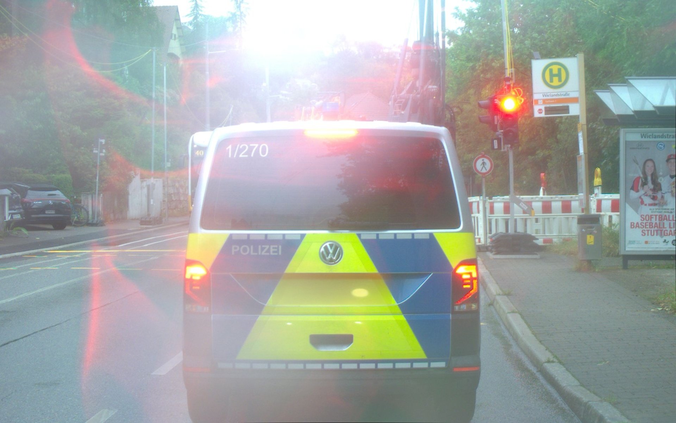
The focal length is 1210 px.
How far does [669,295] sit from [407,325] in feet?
29.5

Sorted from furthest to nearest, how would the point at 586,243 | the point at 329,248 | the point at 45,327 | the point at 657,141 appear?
the point at 586,243, the point at 657,141, the point at 45,327, the point at 329,248

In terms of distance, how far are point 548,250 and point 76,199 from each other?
62.1 ft

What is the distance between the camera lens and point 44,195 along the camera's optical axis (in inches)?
1437

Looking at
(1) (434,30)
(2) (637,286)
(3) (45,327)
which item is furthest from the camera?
(1) (434,30)

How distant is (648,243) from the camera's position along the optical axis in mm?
18988

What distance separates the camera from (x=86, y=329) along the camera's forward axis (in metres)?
13.1

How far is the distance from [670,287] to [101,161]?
29319 millimetres

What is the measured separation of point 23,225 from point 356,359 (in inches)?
1069

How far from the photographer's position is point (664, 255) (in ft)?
62.2

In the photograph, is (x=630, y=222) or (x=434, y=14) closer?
(x=630, y=222)

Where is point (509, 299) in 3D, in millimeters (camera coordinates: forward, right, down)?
(15221, 2198, 1150)

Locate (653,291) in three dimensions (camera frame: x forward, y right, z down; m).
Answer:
(15.84, 4.17, 1.10)

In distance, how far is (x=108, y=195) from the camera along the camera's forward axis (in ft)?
133

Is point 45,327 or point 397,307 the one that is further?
point 45,327

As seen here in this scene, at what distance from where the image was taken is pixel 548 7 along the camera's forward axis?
3254cm

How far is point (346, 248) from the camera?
697 centimetres

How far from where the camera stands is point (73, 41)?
4820 centimetres

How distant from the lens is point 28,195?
115 ft

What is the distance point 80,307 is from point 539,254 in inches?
386

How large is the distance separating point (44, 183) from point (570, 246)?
19353 millimetres

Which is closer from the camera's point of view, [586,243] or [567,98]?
[567,98]

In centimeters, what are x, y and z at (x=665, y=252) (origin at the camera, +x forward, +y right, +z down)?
(1897, 519, 70)
